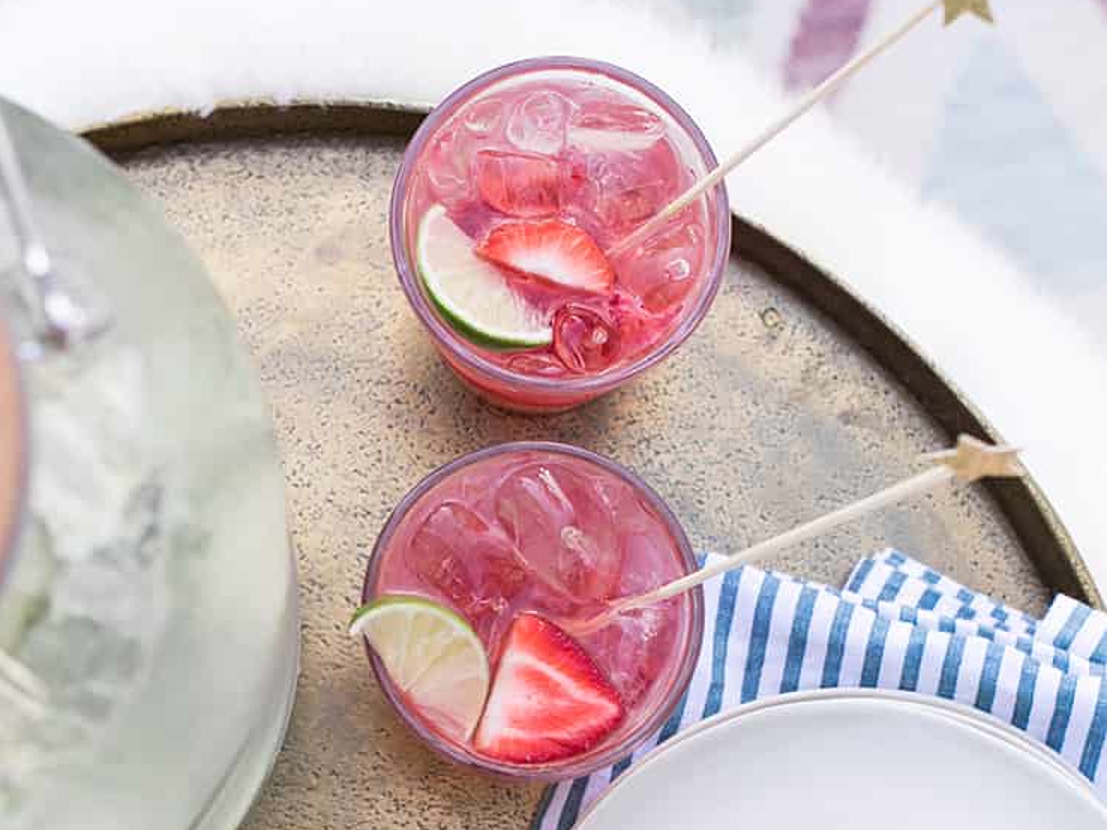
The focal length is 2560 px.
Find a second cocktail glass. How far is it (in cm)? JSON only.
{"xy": [531, 604], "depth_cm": 67.2}
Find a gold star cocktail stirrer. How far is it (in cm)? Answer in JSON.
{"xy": [911, 485], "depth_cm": 57.0}
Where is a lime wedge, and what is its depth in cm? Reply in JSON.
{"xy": [428, 658], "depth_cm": 65.9}
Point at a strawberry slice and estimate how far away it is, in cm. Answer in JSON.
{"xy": [545, 698], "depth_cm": 66.1}
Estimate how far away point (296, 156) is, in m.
0.724
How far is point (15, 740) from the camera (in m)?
0.496
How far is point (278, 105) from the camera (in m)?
0.720
